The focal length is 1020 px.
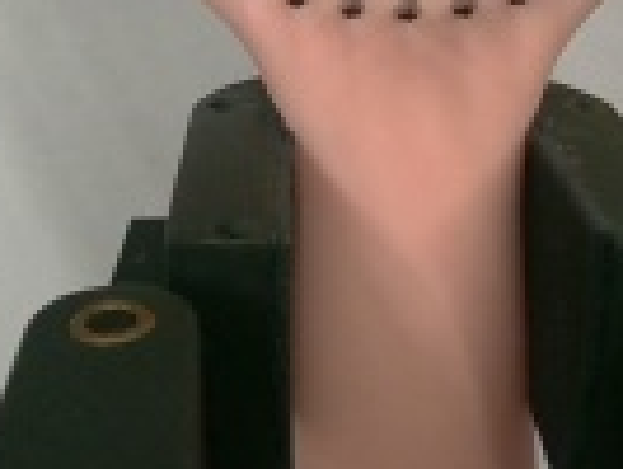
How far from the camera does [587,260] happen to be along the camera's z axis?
79 millimetres

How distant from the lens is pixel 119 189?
0.170 meters

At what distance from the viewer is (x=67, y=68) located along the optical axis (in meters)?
0.179

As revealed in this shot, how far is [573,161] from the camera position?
0.292 feet

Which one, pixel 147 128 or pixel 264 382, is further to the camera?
pixel 147 128

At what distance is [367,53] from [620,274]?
0.107 ft

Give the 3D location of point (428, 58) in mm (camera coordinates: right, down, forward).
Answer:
(11, -17, 95)

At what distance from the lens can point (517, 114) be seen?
3.79 inches

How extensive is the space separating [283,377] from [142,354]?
13 millimetres

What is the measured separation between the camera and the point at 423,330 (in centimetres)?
9.2

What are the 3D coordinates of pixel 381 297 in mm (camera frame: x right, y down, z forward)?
(6, 6, 92)

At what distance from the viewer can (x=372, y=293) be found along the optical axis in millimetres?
92

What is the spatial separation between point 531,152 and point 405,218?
0.014 m

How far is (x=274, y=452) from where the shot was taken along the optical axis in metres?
0.079

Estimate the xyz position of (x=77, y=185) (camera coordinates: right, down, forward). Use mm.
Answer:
(-39, -8, 170)

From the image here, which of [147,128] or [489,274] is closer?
[489,274]

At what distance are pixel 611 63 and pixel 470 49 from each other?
0.091m

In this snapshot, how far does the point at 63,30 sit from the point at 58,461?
0.135 m

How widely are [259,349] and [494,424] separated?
0.027 m

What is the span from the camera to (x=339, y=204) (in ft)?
0.305
